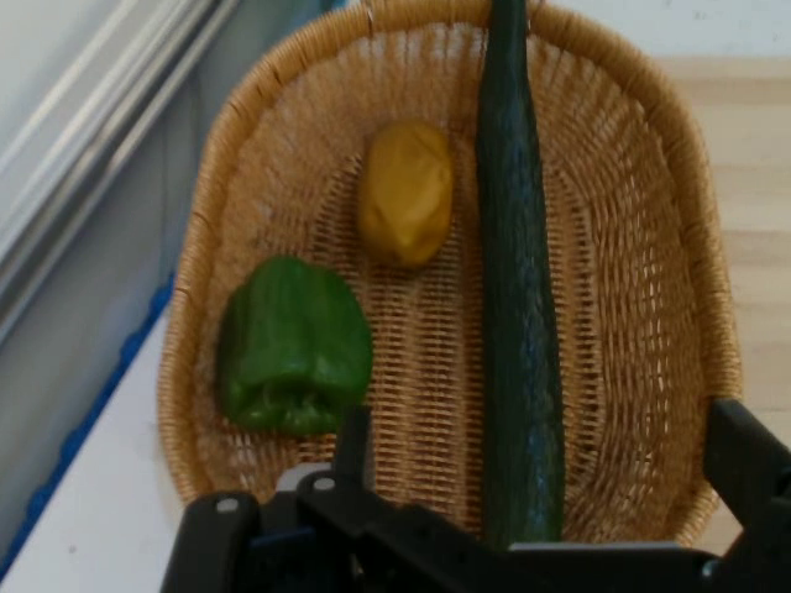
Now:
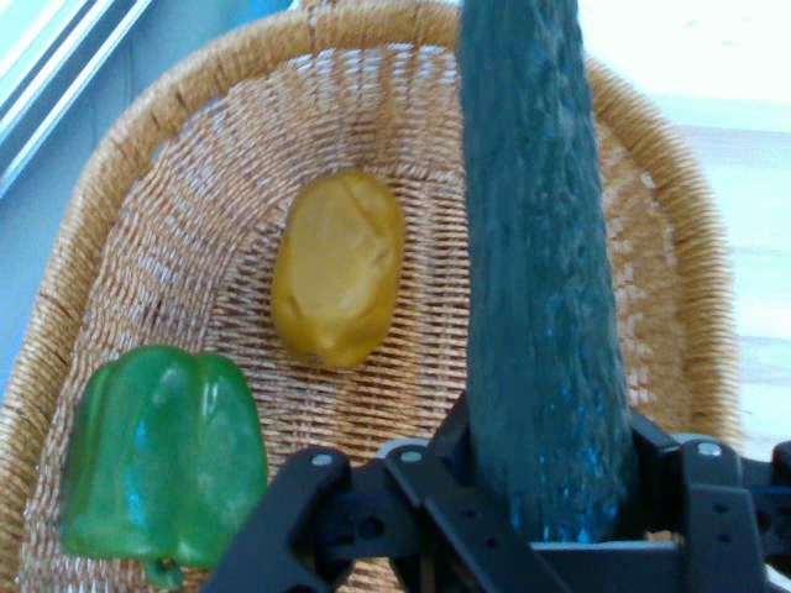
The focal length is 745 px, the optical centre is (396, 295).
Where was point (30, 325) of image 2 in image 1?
[188, 234]
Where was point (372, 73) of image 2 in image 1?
[415, 50]
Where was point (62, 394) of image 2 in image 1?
[210, 288]
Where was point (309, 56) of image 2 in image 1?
[368, 40]
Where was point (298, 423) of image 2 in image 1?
[381, 314]
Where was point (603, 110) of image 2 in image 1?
[601, 57]
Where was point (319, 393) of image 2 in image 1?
[396, 292]
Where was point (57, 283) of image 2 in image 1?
[203, 205]
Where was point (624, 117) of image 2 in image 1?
[617, 62]
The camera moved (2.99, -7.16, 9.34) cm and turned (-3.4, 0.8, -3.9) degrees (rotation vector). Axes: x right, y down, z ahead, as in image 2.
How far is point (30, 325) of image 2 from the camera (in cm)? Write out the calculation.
Same point in image 1: (188, 234)
Lens distortion: small
With the camera's turn undone = (188, 234) rotated by (3.4, -0.8, 3.9) degrees = (181, 174)
Disparity in x = 181 - 30 = 151 px
Pixels from centre = 181 - 396 = -215 px
Depth = (focal length × move right - pixels from centre × move ahead) / disparity = (745 × 2.99 - (-215) × 9.34) / 151 = (2227.55 - (-2008.1)) / 151 = 4235.65 / 151 = 28.1 cm
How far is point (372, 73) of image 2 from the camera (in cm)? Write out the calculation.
Same point in image 1: (415, 50)
Lens distortion: small
With the camera's turn undone = (415, 50) rotated by (3.4, -0.8, 3.9) degrees = (423, 2)
Disparity in y = 2 - 73 = -71 px
Pixels from centre = 2 - 295 = -293 px
Depth = (focal length × move down - pixels from centre × move ahead) / disparity = (745 × (-7.16) - (-293) × 9.34) / (-71) = (-5334.2 - (-2736.62)) / (-71) = -2597.58 / (-71) = 36.6 cm
